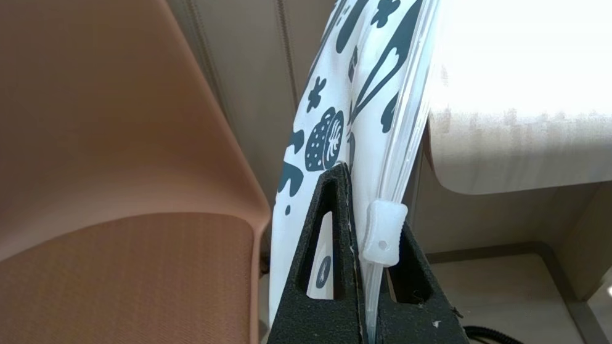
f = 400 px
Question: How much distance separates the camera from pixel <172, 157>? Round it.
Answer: 66 cm

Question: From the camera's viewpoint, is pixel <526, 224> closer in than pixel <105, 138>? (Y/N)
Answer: N

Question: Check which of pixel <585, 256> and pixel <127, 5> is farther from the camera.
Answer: Pixel <585, 256>

